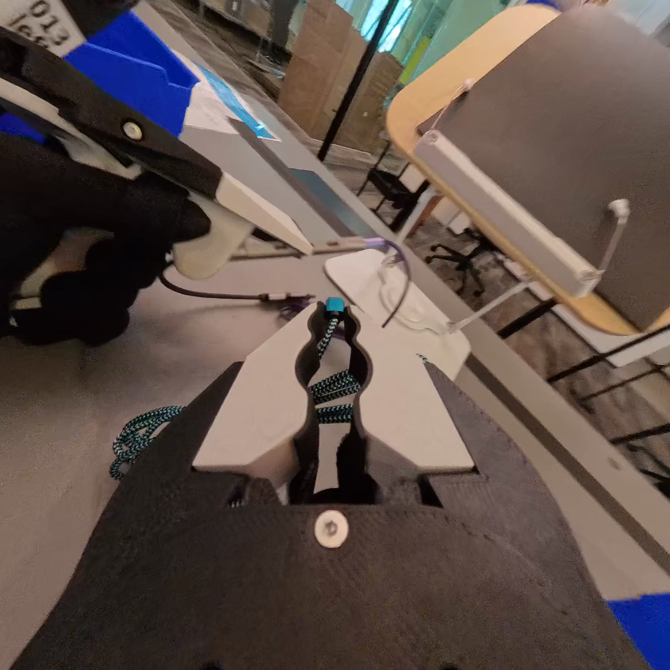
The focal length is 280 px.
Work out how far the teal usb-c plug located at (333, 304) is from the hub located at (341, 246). 0.068 m
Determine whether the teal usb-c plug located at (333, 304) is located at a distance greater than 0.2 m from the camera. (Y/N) N
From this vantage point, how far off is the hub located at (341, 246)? 0.193 m
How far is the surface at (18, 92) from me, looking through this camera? 0.108 m
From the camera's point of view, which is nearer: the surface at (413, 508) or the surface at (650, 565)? the surface at (413, 508)
